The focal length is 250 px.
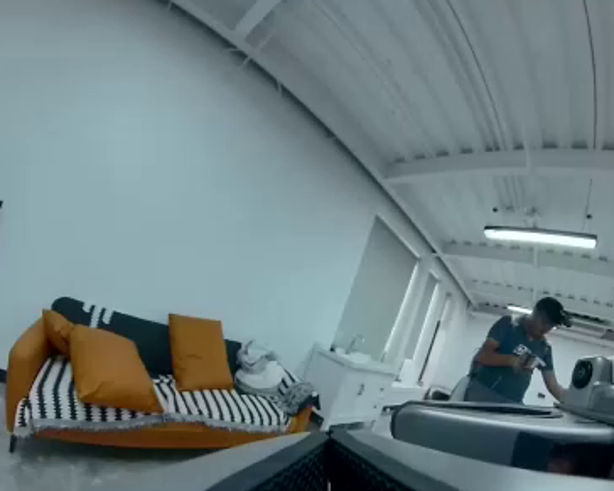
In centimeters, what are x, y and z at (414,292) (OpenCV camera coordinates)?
(165.7, 69.5, 368.6)

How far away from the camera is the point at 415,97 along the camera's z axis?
186.8 centimetres

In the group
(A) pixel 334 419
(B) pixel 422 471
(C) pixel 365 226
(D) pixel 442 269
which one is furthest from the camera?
(D) pixel 442 269

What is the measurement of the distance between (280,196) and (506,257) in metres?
3.154

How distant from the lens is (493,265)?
3.607 metres

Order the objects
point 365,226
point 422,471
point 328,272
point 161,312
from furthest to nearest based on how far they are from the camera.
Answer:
point 365,226 → point 328,272 → point 161,312 → point 422,471

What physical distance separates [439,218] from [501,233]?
3.576 ft

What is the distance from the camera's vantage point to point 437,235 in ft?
11.833

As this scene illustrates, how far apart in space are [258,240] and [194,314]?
2.449ft

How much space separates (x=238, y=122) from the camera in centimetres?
193.3

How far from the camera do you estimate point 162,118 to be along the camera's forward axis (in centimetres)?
159.4

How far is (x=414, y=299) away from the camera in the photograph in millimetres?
3653

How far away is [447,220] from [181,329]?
334.0 centimetres

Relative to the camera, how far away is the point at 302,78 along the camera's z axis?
206.8 cm

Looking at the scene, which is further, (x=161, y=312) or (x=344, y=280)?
(x=344, y=280)

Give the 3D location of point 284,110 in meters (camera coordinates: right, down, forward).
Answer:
(-0.206, -1.177, 2.181)

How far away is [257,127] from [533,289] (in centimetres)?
493.4

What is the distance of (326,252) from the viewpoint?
8.124 ft

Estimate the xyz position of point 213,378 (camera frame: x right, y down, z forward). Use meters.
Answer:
(-0.598, 0.799, 1.395)

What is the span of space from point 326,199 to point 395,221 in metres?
1.208

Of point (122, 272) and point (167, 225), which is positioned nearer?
point (122, 272)

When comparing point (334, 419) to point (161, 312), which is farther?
point (334, 419)

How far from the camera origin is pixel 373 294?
306.4 cm
